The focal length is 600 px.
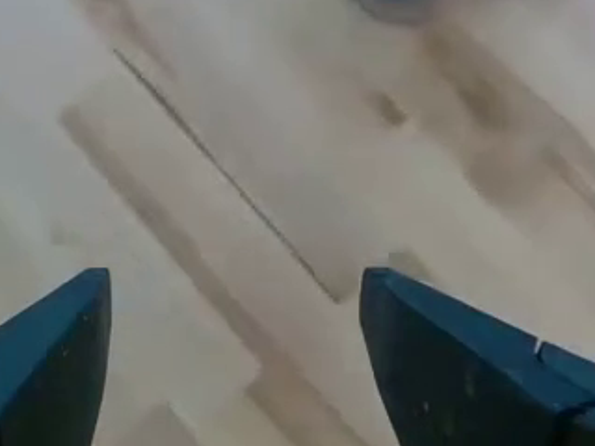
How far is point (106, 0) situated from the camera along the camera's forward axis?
0.943ft

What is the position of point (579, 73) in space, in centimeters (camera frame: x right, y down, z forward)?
(13.6, -7.4, 32.3)

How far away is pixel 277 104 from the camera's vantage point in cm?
29.5

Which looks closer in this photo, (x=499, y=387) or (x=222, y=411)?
(x=499, y=387)

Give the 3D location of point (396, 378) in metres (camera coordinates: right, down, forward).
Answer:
(0.015, 0.024, 0.097)

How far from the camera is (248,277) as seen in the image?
282 millimetres

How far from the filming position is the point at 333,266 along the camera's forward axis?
28.9cm

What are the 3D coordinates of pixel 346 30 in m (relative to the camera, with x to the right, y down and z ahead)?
(0.023, -0.096, 0.306)

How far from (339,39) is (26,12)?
0.16 meters

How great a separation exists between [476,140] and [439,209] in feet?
0.13

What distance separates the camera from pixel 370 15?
30.9 centimetres

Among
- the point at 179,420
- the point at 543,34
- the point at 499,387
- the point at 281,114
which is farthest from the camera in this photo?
the point at 543,34

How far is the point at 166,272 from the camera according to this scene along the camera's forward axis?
10.84 inches

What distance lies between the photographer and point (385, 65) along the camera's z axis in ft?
1.01

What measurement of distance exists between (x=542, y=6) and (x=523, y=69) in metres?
0.04

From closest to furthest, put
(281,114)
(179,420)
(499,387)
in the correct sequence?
(499,387) < (179,420) < (281,114)

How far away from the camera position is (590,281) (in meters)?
0.31

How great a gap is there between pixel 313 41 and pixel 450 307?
0.23 m

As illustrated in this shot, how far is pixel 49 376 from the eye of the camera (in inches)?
2.75

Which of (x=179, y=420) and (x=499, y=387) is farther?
(x=179, y=420)

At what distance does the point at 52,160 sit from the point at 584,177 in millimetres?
254

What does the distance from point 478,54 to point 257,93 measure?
0.11 meters

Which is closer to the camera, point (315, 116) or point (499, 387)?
point (499, 387)
